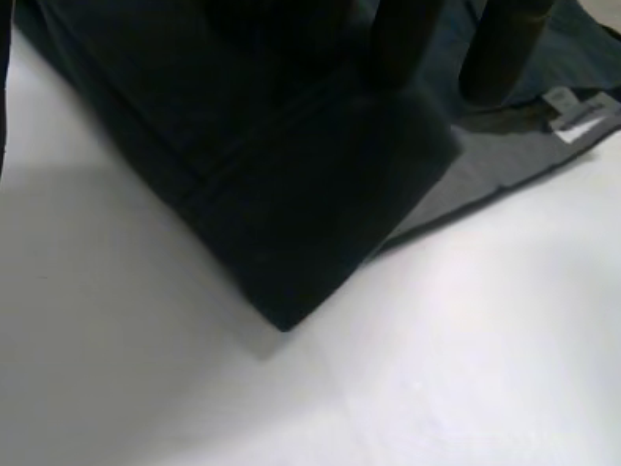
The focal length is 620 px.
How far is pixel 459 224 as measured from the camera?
0.256 meters

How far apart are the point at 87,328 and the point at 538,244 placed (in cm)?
22.6

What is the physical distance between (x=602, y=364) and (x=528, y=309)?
0.159ft

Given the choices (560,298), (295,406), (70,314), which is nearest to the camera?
(70,314)

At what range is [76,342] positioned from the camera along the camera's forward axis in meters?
0.127

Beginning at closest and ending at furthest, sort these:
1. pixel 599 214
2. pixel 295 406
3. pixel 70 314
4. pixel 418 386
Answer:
pixel 70 314
pixel 295 406
pixel 418 386
pixel 599 214

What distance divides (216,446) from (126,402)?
2.2 cm

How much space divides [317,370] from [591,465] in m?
0.123

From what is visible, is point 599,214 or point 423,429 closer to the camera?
point 423,429

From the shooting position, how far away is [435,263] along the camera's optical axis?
0.754 feet

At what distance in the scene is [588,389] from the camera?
0.257m

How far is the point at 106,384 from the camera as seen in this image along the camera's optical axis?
0.125 metres

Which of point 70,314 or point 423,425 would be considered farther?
point 423,425

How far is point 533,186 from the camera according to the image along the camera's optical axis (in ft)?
1.091

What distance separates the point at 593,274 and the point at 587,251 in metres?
0.017

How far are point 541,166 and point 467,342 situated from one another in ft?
0.529

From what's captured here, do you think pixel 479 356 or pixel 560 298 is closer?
pixel 479 356

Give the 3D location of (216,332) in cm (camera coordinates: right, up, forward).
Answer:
(-2.3, -2.4, 15.1)

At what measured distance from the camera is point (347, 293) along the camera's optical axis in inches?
7.46

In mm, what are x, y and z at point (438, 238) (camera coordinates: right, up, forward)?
(47, -2, 240)

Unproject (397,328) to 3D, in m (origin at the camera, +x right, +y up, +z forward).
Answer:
(0.026, -0.029, 0.197)

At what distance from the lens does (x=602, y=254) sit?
0.349 metres

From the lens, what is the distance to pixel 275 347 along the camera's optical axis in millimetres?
160
